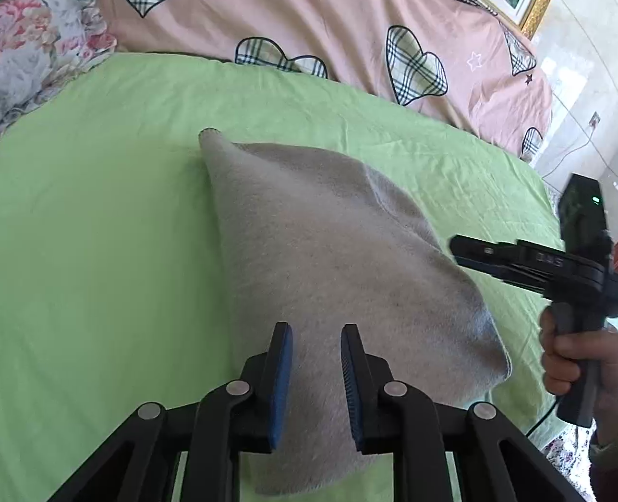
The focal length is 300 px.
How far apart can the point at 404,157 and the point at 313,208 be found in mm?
365

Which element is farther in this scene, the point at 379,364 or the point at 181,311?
the point at 181,311

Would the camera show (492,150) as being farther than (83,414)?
Yes

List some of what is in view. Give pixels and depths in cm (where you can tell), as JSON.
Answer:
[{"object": "pink heart-print quilt", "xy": [322, 5], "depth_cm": 42.1}, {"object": "grey garment", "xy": [322, 269], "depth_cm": 19.5}, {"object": "green sheet", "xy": [58, 245]}]

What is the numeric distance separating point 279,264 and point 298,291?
0.072ft

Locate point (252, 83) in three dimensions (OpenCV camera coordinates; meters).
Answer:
(-0.103, -0.299, 0.466)

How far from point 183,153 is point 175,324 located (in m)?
0.209

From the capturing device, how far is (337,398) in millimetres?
145

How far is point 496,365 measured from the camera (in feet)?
0.707

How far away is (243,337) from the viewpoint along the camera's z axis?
0.523 feet

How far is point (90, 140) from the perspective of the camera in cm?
26.9

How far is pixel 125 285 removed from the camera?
0.188 m

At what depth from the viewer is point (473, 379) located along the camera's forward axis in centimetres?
19.9

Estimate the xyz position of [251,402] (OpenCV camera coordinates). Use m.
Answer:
(-0.016, 0.042, 0.074)

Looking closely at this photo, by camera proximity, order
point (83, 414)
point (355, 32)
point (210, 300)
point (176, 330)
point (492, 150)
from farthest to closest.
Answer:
point (492, 150) > point (355, 32) > point (210, 300) > point (176, 330) > point (83, 414)

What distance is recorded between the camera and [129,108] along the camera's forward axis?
321mm

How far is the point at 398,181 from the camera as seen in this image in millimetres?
475

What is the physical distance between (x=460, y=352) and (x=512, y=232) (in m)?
0.408
